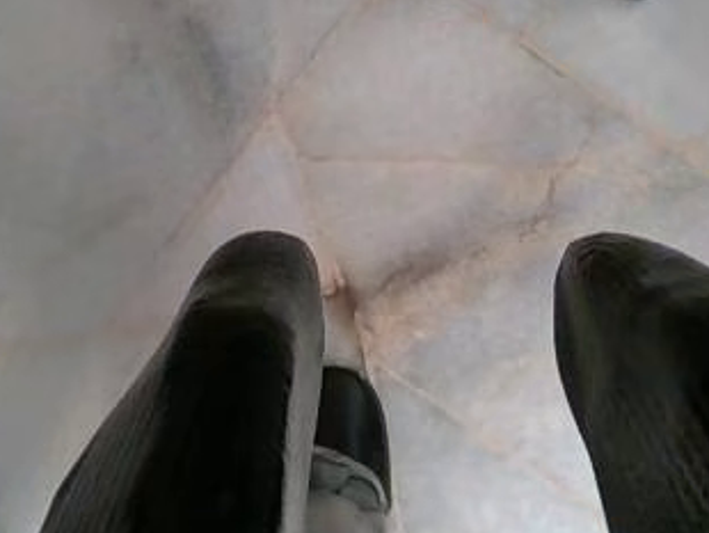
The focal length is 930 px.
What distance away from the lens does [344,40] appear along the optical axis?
26.00 inches

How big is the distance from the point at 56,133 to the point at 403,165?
0.255m

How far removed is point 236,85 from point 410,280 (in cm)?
18.8

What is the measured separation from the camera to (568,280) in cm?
9.7

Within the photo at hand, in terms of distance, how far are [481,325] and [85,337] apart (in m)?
0.279

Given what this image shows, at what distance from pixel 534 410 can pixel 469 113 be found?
210mm

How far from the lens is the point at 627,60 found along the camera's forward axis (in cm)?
65.7

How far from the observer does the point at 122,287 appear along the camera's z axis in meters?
0.654

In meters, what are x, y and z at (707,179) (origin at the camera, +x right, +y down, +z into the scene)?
(0.245, -0.061, 0.652)

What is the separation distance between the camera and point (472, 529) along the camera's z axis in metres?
0.637

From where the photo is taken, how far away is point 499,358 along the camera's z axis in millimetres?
644

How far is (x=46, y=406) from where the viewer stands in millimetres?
651

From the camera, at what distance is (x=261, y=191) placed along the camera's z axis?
2.152ft

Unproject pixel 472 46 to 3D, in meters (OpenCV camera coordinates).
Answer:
(0.084, -0.158, 0.658)

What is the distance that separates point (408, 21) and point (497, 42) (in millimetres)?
66

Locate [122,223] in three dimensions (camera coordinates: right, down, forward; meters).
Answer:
(-0.168, -0.031, 0.656)

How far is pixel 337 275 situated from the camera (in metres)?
0.651

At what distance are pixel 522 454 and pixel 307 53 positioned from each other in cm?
31.7
